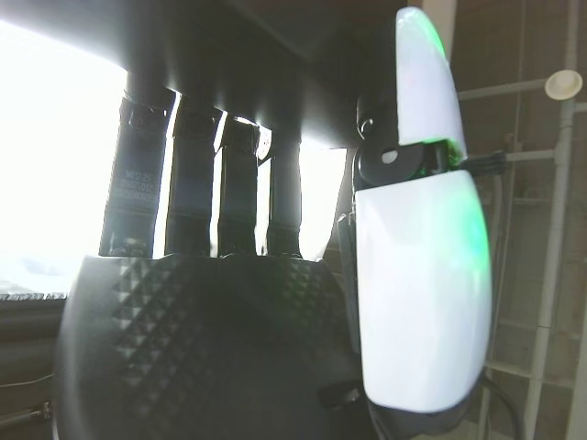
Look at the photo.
Let me know the depth of the spot at (38, 401).
Options: 21.5 centimetres | 31.1 centimetres | 14.9 centimetres | 45.0 centimetres
45.0 centimetres
In this photo, does the spot at (43, 267) lie less than 60 centimetres from the point the shot was taken from?
Options: Yes | No
Yes
How far does the camera sit from the spot at (39, 279)?
Options: 23.3 centimetres | 11.3 centimetres | 33.4 centimetres | 16.2 centimetres
33.4 centimetres
